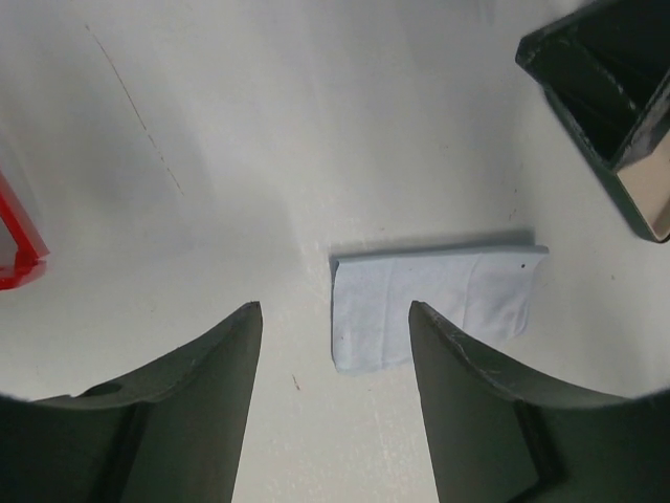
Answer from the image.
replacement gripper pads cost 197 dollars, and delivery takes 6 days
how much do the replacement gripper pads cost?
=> the replacement gripper pads cost 197 dollars.
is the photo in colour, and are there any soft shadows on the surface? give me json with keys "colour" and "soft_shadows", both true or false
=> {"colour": true, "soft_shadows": true}
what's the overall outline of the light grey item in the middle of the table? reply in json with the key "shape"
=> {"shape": "rectangular"}
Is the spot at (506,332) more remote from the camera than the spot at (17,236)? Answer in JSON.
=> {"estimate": true}
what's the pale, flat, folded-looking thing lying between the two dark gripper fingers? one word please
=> cloth
